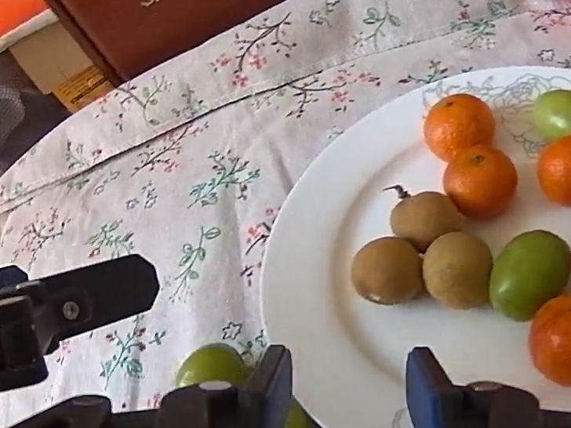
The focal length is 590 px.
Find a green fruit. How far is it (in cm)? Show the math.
Pixel: (532, 266)
Edge pixels: (494, 308), (562, 240)
Size in pixels = √((562 - 494)² + (308 - 240)²) = 96 px
True size ≈ 3.5 cm
Distance = focal length · true size / size in pixels = 590 · 3.5 / 96 = 21.5 cm
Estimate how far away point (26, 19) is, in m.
0.450
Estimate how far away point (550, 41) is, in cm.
31.0
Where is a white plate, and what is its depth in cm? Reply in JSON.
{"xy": [349, 345], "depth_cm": 22.7}
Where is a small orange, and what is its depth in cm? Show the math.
Pixel: (479, 179)
Edge pixels: (455, 155), (507, 207)
Size in pixels = √((507 - 455)² + (207 - 155)²) = 74 px
True size ≈ 3.0 cm
Distance = focal length · true size / size in pixels = 590 · 3.0 / 74 = 23.9 cm
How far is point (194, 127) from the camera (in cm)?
39.1
